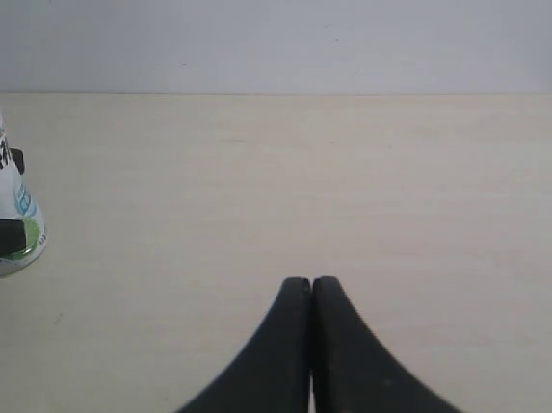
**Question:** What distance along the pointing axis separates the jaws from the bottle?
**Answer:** 22.1 cm from the fingertips.

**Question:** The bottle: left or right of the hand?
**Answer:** Left!

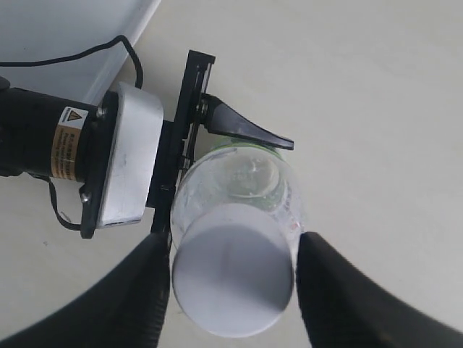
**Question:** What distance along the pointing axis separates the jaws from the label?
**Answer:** 13.3 cm from the fingertips.

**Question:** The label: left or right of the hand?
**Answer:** Left!

